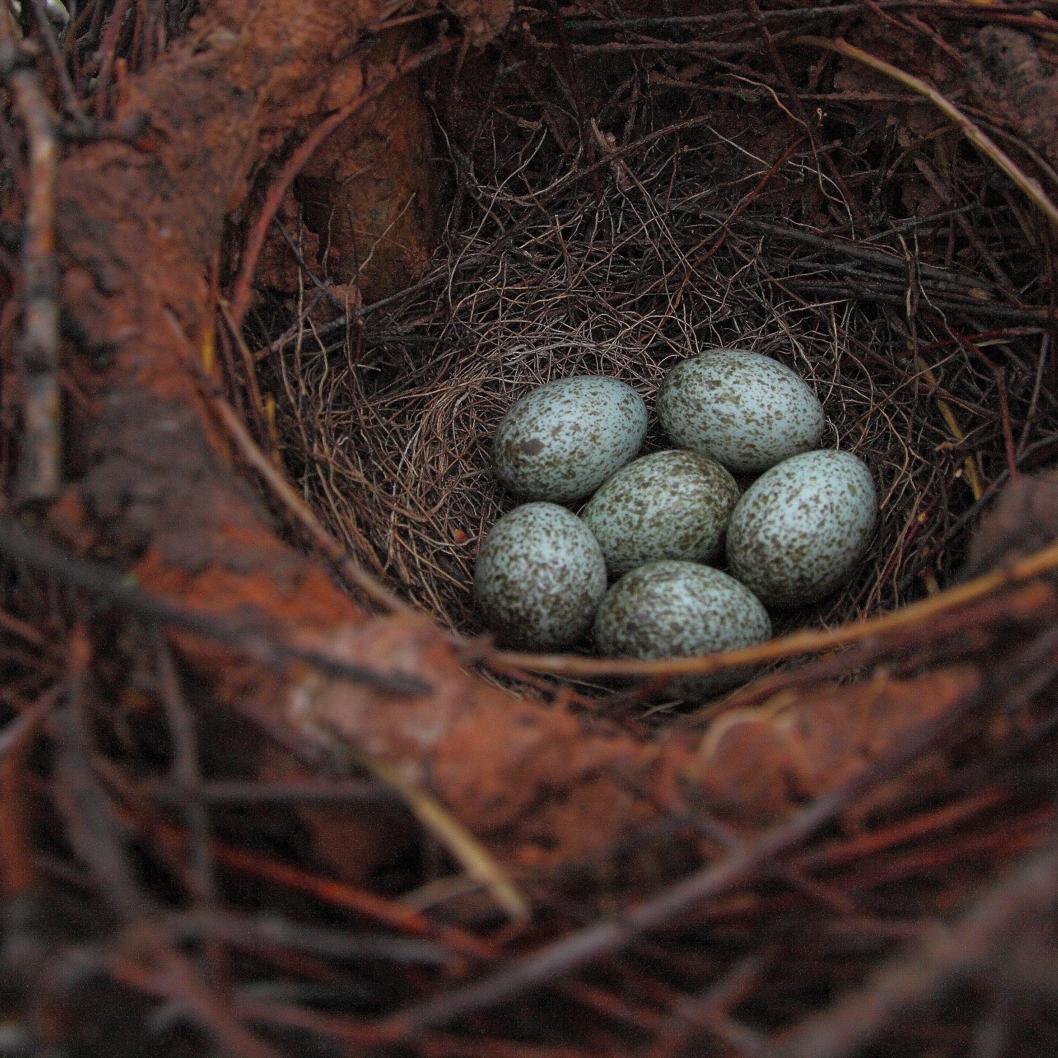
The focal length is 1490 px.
Is the nest cup or the speckled egg at [680, 619] the nearer one?
=> the speckled egg
Estimate depth: the clutch of eggs.
=> 11.3 inches
How far should the jaws open to grab the clutch of eggs?
=> 3.0 inches
What distance is there between the clutch of eggs at [671, 513] and the speckled egg at [680, 619]?
=> 1.2 inches
teleop here, will the speckled egg at [680, 619] fit between the pads at 2 inches open?
=> yep
